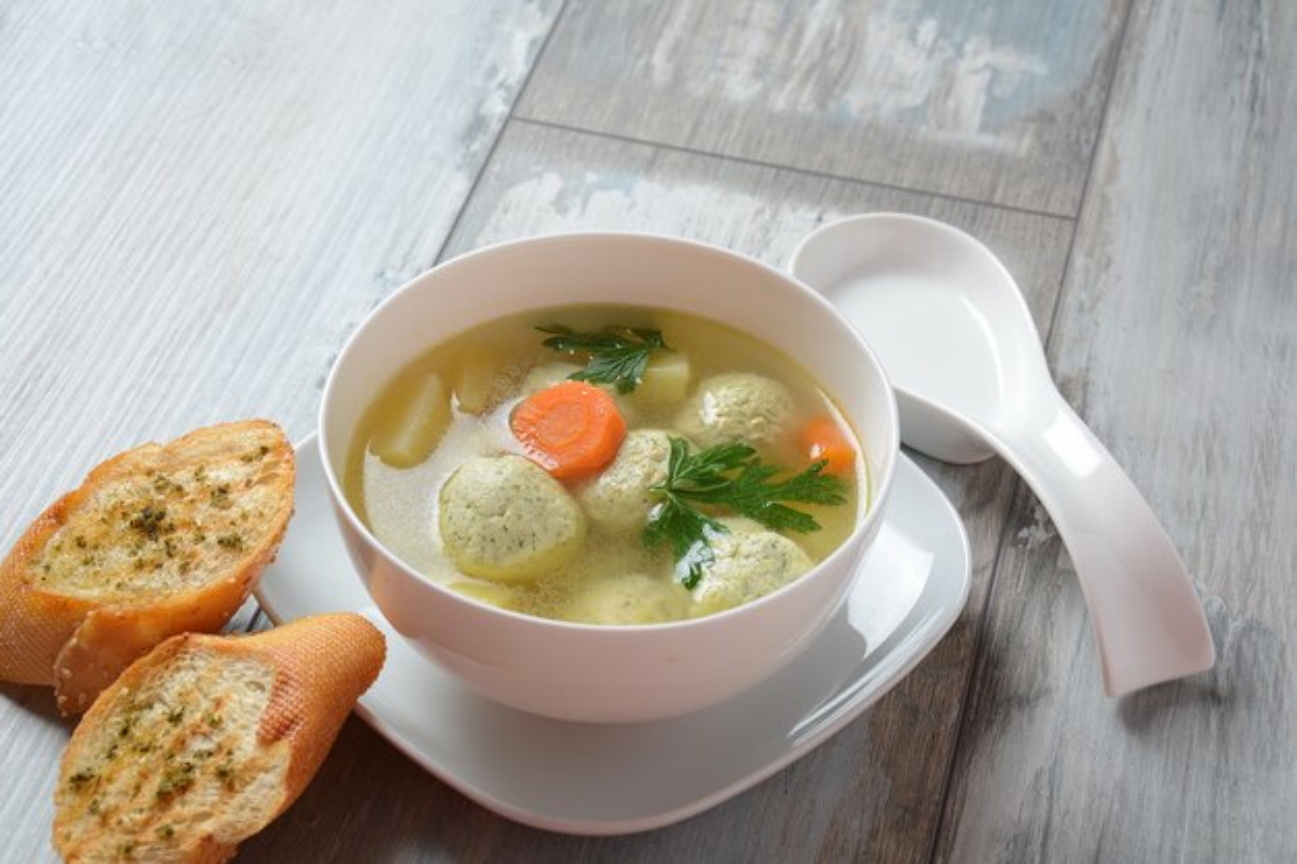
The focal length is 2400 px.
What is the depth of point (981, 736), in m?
0.56
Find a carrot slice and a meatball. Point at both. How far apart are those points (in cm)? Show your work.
Carrot slice: pixel (568, 429), depth: about 55.8 cm
Meatball: pixel (508, 519), depth: about 52.7 cm
Offset across the image: about 2.3 cm
Depth offset = 55.8 - 52.7 = 3.1 cm
Total distance = sqrt(offset across the image^2 + depth offset^2) = sqrt(2.3^2 + 3.1^2) = 3.9 cm
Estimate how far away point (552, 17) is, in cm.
77.6
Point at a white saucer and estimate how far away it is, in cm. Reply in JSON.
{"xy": [661, 749], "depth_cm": 53.1}
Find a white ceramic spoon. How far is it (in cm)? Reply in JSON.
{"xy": [1010, 417], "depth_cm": 62.5}
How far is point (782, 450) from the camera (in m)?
0.56
